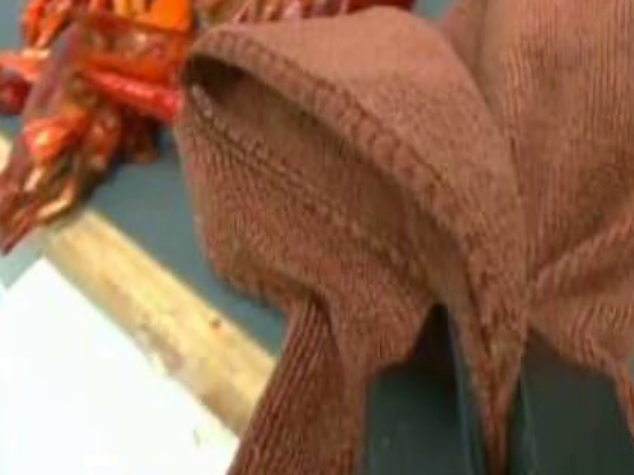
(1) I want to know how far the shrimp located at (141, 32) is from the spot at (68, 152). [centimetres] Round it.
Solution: 3
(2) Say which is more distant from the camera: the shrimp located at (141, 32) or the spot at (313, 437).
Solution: shrimp located at (141, 32)
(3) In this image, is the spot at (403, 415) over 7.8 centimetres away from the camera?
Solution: Yes.
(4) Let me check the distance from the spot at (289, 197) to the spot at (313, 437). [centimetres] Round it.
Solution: 4
